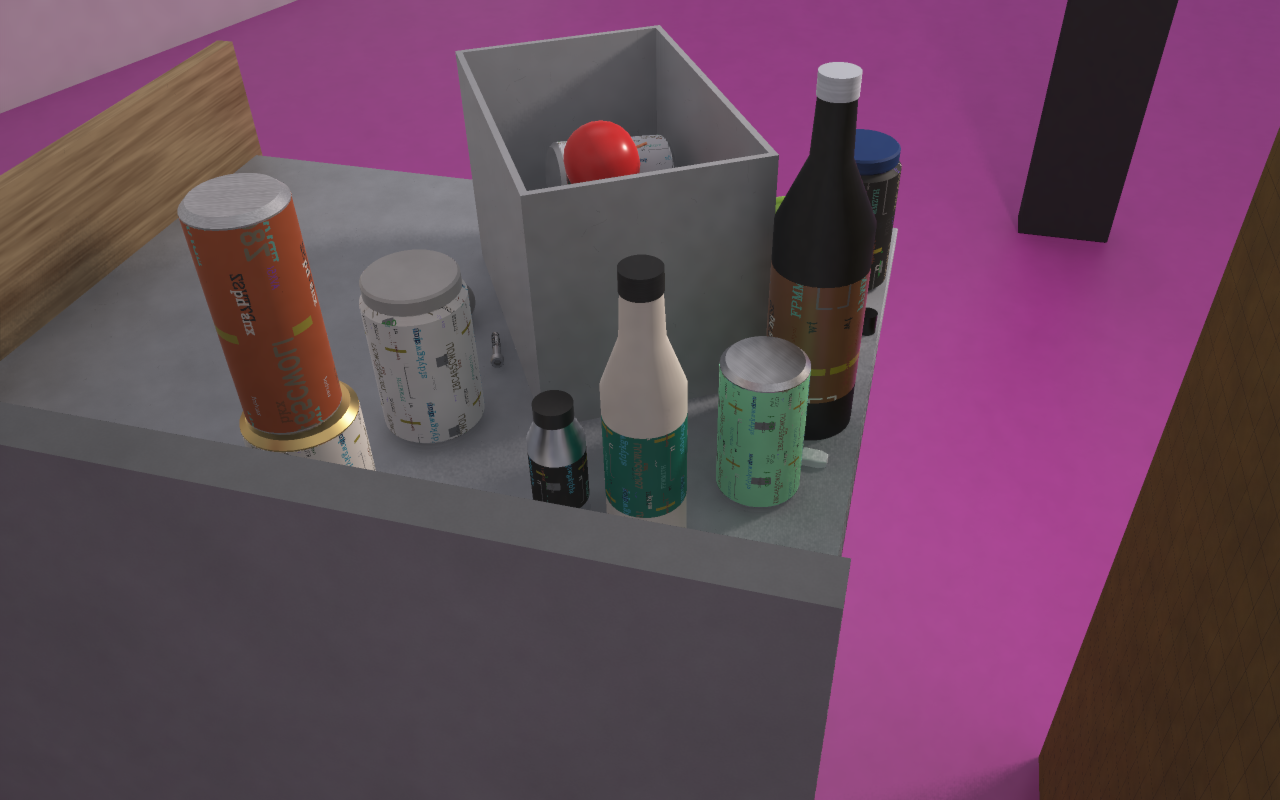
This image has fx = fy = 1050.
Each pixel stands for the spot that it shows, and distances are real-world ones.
[INFO] d(the point at (320, 696), the point at (697, 344)): 532 millimeters
[INFO] estimated depth of the cap seen at (869, 321): 979 millimeters
[INFO] spatial distance the jar seen at (422, 345) to the bottle seen at (825, 255): 313 millimeters
[INFO] more distant of the can seen at (761, 420) / the point at (697, 344): the point at (697, 344)
[INFO] depth of the jar seen at (422, 345): 813 millimeters
[INFO] the bottle seen at (825, 255) camera range: 764 millimeters
